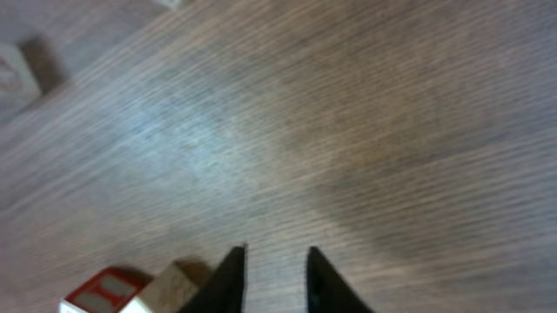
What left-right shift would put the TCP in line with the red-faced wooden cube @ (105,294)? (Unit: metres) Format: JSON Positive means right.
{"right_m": -0.096}
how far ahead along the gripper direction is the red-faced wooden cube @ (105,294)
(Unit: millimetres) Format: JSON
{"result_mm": 38}
